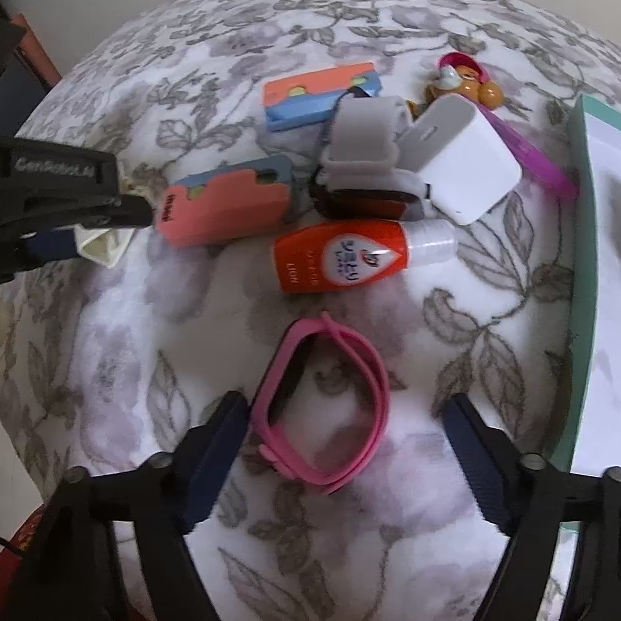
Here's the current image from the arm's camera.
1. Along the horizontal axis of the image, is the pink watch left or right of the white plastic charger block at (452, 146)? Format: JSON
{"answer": "left"}
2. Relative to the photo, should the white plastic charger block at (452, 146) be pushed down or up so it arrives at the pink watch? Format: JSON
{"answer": "down"}
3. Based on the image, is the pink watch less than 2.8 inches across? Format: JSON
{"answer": true}
